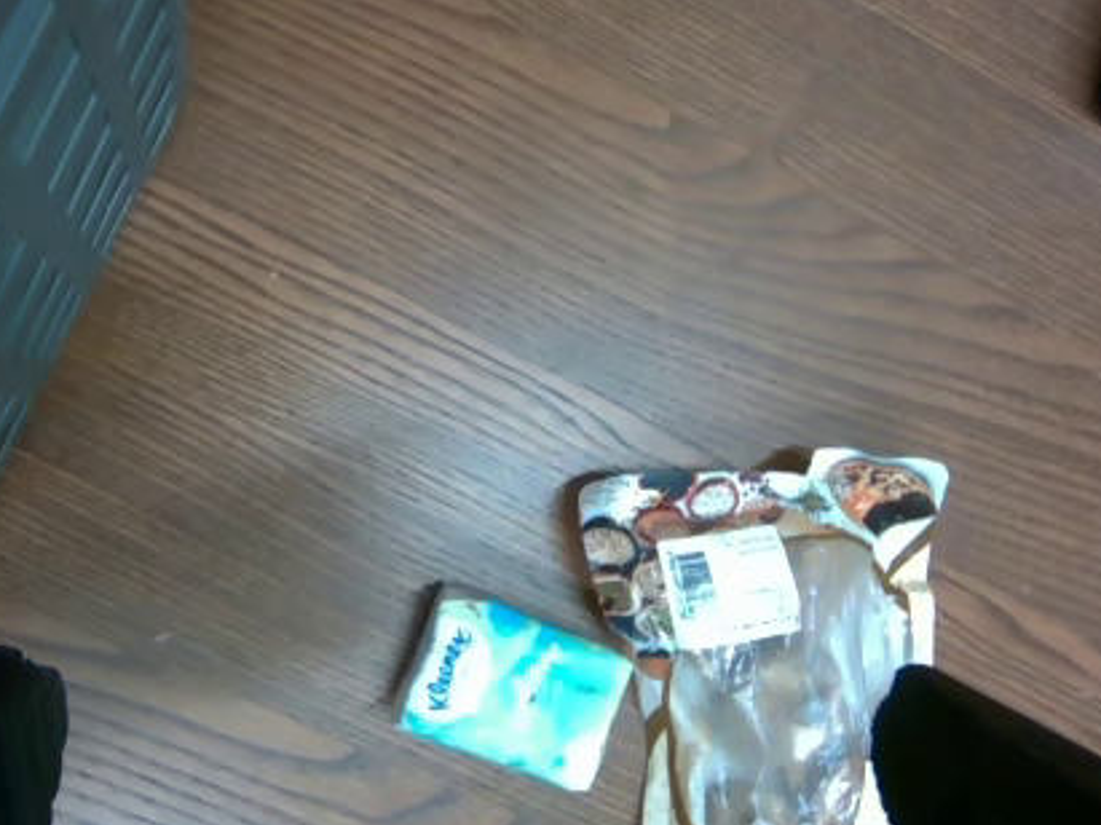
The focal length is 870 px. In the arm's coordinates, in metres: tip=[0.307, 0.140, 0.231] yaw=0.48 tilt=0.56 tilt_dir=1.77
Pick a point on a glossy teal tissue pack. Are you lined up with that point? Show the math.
Glossy teal tissue pack: pixel (512, 687)
Where the gripper would land: (341, 532)
Error right in the picture ≈ 0.060 m
Error up in the picture ≈ -0.052 m
Picture right, in the arm's axes = (cos(yaw), sin(yaw)) = (cos(0.48), sin(0.48)) = (0.887, 0.462)
Picture up, in the arm's axes = (-sin(yaw), cos(yaw)) = (-0.462, 0.887)
Move = error right × picture right + error up × picture up = 0.060 × (0.887, 0.462) + (-0.052) × (-0.462, 0.887) = (0.077, -0.018) m
Target = tip + move = (0.307, 0.140) + (0.077, -0.018) = (0.384, 0.122) m
Length of the move = √(0.077² + (-0.018)²) = 0.079 m
Lined up (within 0.02 m)? 0.079 ≥ 0.02, so no
